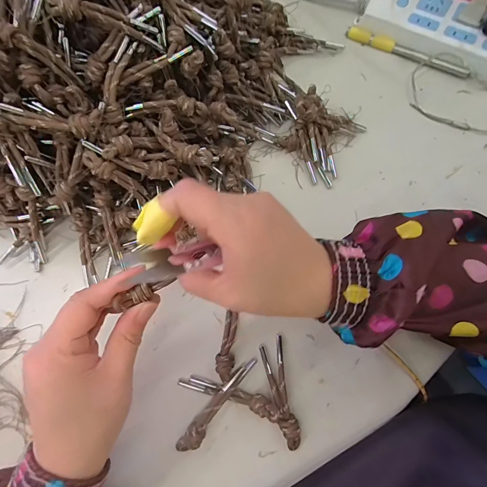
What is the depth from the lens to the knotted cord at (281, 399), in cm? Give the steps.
Edges: (276, 335), (298, 448)
Actual size across the view ≈ 9.6 cm
Size in pixels = √((298 − 276)² + (448 − 335)²) = 115 px
Focal length ≈ 330 px
Distance = focal length × actual size / size in pixels = 330 × 9.6 / 115 = 27.5 cm
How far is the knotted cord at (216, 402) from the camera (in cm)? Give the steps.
Edges: (249, 360), (184, 451)
Actual size across the view ≈ 9.2 cm
Size in pixels = √((249 − 184)² + (451 − 360)²) = 112 px
Distance = focal length × actual size / size in pixels = 330 × 9.2 / 112 = 27.1 cm
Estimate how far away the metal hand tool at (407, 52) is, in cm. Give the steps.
Edges: (346, 31), (469, 76)
Actual size across the view ≈ 15.5 cm
Size in pixels = √((469 − 346)² + (76 − 31)²) = 131 px
Distance = focal length × actual size / size in pixels = 330 × 15.5 / 131 = 39.0 cm
